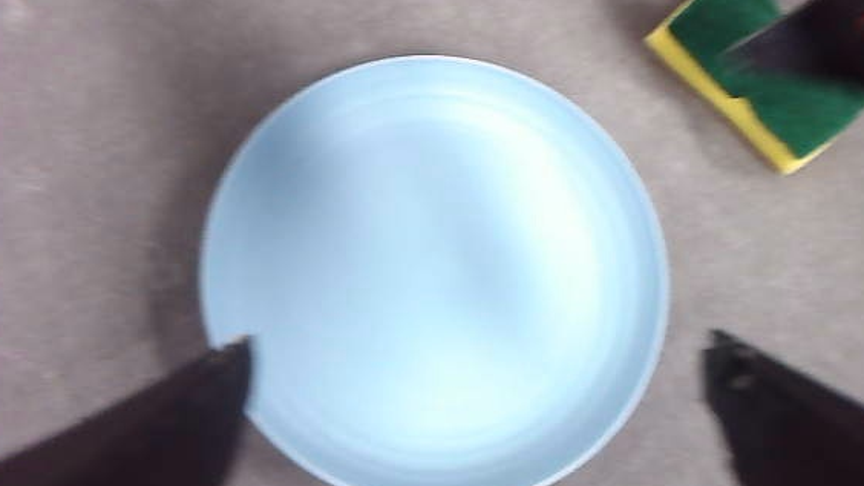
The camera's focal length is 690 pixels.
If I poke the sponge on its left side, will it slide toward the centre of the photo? no
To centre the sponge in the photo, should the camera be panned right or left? right
